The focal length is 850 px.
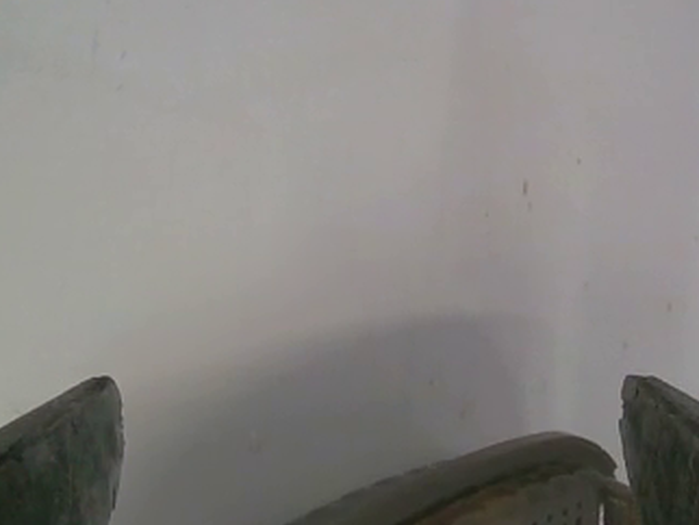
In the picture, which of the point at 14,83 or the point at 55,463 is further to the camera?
the point at 14,83

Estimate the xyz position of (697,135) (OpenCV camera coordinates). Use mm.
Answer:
(229, -83, 548)

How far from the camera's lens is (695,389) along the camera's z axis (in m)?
0.550

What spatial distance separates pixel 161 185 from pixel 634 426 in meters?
0.190

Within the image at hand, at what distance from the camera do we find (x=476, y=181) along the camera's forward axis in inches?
15.60

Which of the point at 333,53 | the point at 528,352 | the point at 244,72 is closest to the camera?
the point at 244,72

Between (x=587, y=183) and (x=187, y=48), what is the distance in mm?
251

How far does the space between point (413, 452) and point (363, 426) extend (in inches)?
1.34

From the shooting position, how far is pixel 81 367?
0.266m

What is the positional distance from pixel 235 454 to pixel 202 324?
0.163ft

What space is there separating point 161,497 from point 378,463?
102 millimetres

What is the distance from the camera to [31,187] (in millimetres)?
256

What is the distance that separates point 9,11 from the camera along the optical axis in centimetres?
25.3

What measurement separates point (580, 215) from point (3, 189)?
0.305 m

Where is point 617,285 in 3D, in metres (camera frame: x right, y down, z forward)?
(0.155, 0.013, 0.482)

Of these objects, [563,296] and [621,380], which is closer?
[563,296]

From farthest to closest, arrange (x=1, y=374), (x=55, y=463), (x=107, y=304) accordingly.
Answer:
(x=107, y=304), (x=1, y=374), (x=55, y=463)

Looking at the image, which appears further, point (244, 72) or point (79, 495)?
point (244, 72)

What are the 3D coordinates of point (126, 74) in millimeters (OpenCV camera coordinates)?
(-71, -60, 277)

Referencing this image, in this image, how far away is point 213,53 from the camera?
0.983ft

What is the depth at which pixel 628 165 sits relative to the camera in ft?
1.603

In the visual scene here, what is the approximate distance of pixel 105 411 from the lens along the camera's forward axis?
0.468ft

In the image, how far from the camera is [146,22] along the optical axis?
0.282 metres
